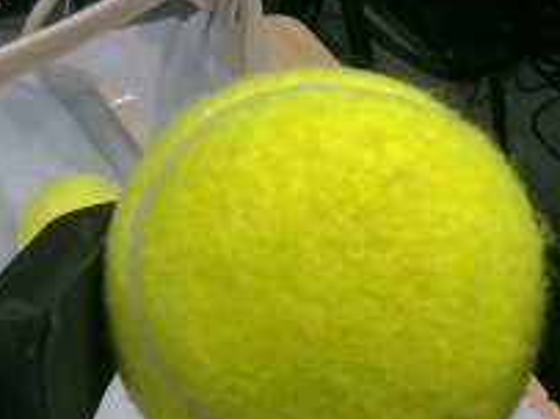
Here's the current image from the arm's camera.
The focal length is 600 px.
Find a tennis ball and give the pixel. Not visible? Then just say "absent". -> (321, 293)
